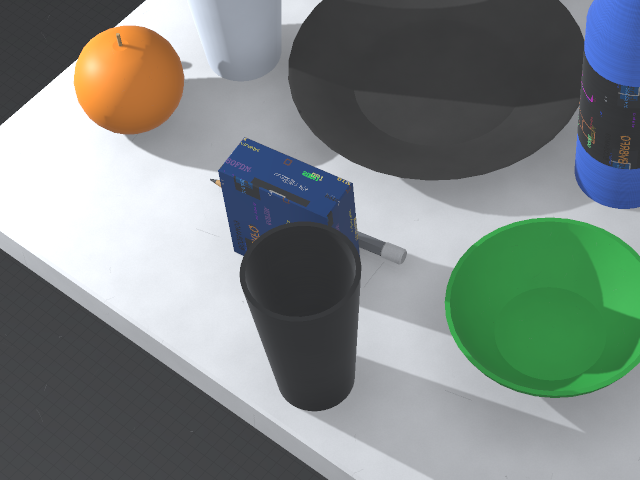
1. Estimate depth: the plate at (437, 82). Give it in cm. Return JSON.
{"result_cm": 109.6}
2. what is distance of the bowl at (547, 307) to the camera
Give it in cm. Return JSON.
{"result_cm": 98.3}
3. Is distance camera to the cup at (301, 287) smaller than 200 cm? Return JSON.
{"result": true}
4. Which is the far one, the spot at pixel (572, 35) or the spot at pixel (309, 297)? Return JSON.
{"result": "spot at pixel (572, 35)"}
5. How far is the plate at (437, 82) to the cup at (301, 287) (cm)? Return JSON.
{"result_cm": 22.4}
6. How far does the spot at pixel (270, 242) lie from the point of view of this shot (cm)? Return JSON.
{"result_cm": 90.2}
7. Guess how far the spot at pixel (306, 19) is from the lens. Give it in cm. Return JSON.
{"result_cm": 111.5}
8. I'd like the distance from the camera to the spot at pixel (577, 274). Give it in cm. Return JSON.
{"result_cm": 98.8}
